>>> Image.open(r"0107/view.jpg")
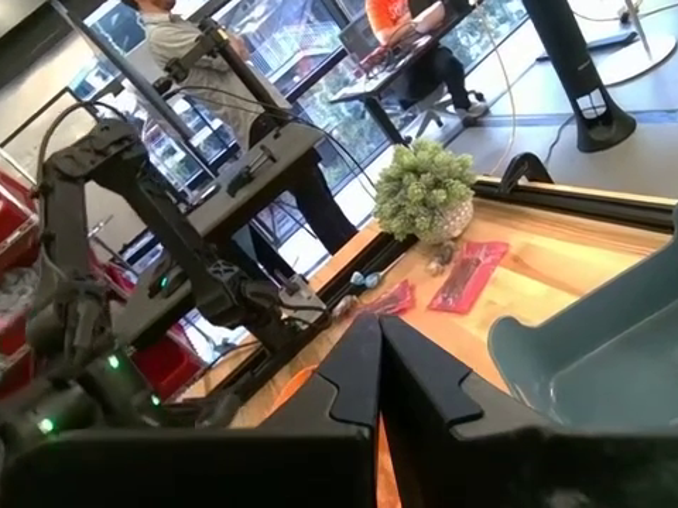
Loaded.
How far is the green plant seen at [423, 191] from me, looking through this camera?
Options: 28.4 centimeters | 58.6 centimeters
58.6 centimeters

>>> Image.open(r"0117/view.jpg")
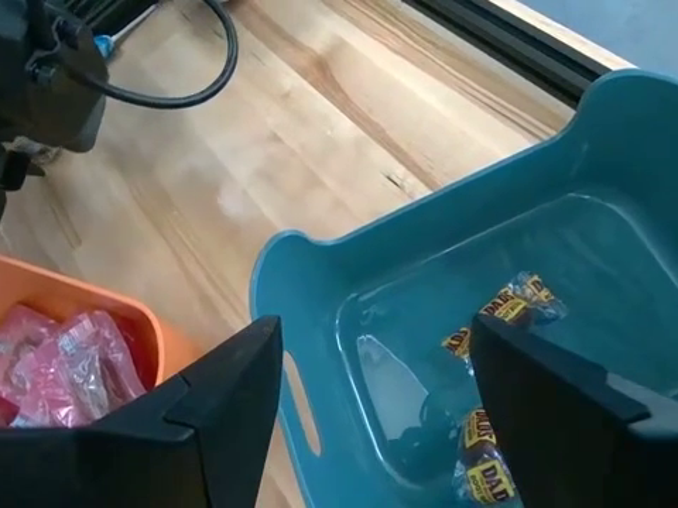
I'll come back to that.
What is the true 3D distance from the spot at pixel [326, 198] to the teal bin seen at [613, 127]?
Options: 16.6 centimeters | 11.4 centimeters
16.6 centimeters

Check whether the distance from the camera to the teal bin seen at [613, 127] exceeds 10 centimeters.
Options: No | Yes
Yes

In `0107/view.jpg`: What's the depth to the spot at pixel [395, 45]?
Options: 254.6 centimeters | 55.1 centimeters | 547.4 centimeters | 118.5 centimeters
254.6 centimeters

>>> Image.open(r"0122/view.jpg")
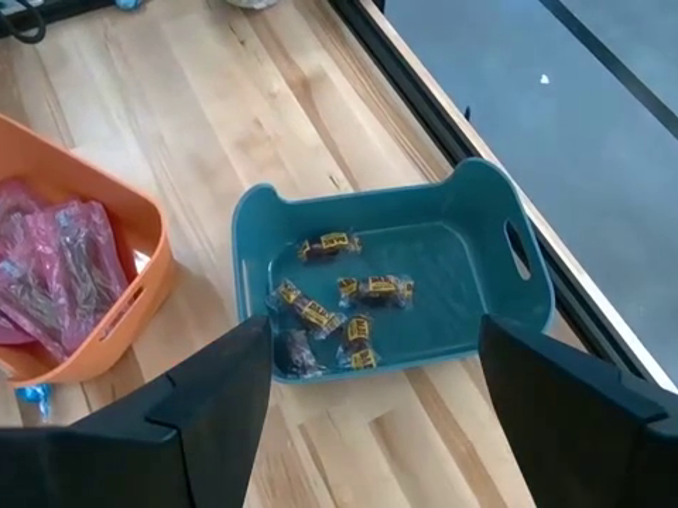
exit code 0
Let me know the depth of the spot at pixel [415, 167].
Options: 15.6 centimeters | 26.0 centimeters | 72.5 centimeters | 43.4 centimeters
43.4 centimeters

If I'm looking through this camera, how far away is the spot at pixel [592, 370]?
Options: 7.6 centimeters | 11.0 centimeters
7.6 centimeters

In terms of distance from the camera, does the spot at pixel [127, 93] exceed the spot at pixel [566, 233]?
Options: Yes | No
No

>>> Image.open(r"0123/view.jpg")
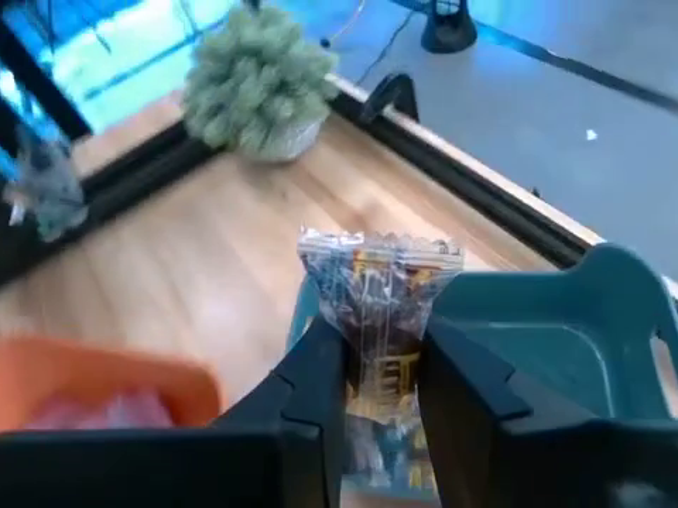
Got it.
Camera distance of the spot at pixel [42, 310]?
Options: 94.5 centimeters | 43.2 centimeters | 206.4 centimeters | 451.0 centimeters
43.2 centimeters

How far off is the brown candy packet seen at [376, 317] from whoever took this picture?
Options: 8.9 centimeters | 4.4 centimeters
8.9 centimeters

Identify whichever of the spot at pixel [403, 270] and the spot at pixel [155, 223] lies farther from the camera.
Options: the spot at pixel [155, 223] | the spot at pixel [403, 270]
the spot at pixel [155, 223]

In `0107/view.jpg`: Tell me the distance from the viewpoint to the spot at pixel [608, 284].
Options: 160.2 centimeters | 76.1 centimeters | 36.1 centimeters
36.1 centimeters

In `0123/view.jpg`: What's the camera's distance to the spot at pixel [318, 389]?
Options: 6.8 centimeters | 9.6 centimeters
6.8 centimeters

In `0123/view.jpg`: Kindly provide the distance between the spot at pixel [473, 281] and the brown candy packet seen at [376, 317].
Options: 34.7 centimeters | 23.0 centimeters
23.0 centimeters

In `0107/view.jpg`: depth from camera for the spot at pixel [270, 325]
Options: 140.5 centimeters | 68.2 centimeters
68.2 centimeters

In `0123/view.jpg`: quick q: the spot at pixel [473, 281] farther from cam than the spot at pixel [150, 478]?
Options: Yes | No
Yes

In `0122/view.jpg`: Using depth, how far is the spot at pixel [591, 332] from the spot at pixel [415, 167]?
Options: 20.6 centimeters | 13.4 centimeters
20.6 centimeters

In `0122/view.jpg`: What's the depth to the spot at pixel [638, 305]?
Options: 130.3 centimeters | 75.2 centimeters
130.3 centimeters

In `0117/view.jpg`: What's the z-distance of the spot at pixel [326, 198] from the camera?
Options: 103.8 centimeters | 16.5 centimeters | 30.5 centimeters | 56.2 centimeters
30.5 centimeters

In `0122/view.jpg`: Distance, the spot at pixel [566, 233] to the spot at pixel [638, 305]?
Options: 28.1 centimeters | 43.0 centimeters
28.1 centimeters

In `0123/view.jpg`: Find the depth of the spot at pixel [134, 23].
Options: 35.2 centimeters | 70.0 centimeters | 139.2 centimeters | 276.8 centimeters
276.8 centimeters

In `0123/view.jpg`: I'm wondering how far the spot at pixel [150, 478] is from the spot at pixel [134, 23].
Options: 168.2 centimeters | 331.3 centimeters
331.3 centimeters

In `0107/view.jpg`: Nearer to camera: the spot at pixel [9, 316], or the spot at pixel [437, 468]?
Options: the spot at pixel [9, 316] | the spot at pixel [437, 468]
the spot at pixel [437, 468]

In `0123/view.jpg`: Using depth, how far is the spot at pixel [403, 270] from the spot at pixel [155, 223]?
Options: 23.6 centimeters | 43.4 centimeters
43.4 centimeters

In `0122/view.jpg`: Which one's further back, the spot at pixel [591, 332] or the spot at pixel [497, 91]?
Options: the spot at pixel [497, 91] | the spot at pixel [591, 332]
the spot at pixel [497, 91]

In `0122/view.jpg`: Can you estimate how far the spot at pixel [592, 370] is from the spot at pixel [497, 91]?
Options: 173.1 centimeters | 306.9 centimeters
173.1 centimeters

